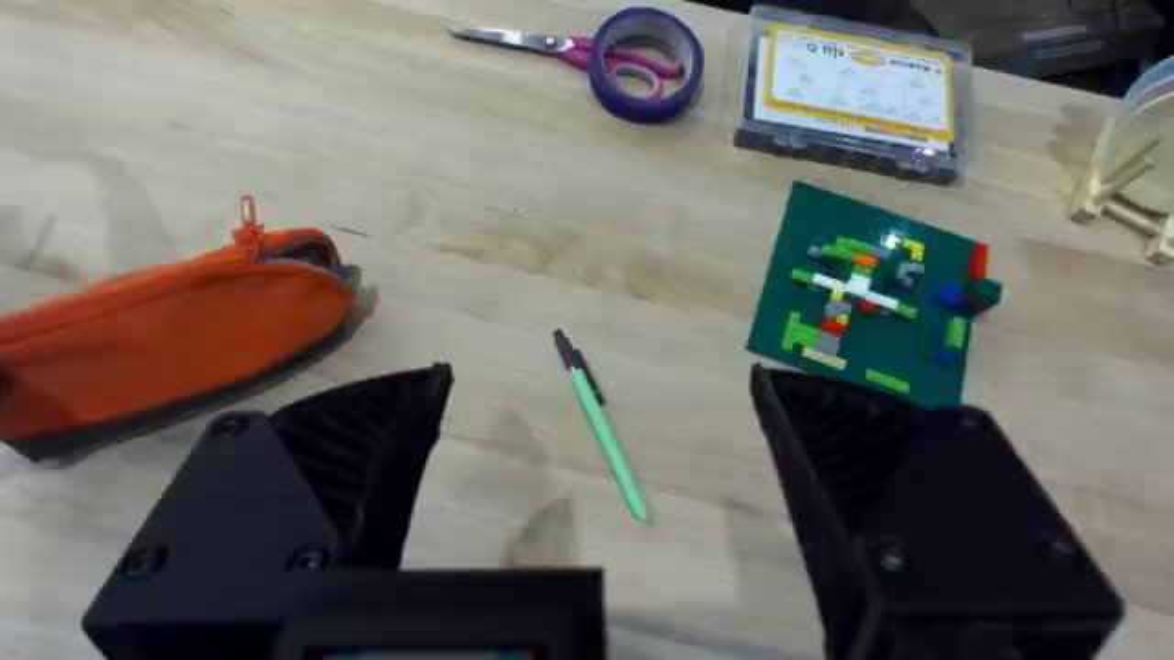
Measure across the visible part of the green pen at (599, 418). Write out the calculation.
Actual span: about 14.6 cm
Endpoints: (560, 330), (645, 521)
Apparent span = sqrt((645 - 560)^2 + (521 - 330)^2) = 209 px
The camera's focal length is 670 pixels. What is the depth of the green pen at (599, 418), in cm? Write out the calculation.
Distance from the camera = focal length * actual span / apparent span = 670 * 14.6 / 209 = 46.8 cm
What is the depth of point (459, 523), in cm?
43.8
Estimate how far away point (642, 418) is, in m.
0.474
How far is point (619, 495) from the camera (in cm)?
45.2
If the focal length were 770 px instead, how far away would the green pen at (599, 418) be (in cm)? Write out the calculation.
Distance from the camera = focal length * actual span / apparent span = 770 * 14.6 / 209 = 53.8 cm
